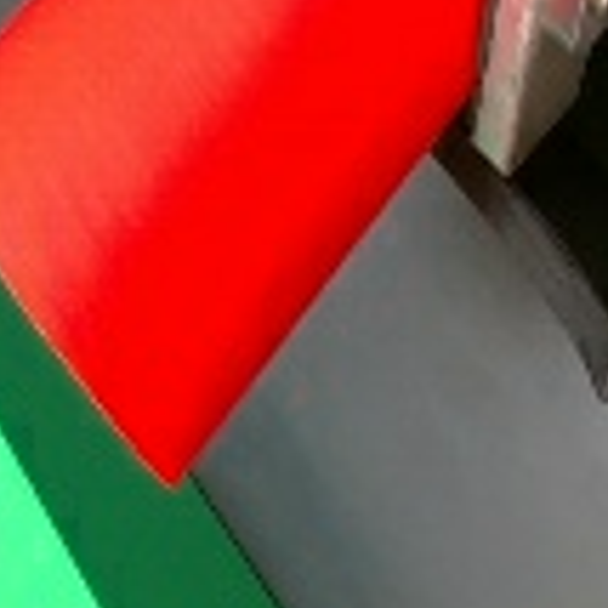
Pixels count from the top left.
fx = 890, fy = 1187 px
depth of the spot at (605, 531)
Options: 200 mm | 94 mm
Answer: 200 mm
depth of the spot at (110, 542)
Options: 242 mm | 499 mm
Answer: 242 mm
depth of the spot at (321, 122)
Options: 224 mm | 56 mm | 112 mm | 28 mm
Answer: 112 mm
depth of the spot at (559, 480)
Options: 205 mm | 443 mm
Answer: 205 mm
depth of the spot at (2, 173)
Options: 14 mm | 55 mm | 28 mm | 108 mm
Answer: 108 mm
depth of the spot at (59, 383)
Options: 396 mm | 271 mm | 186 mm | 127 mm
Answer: 271 mm
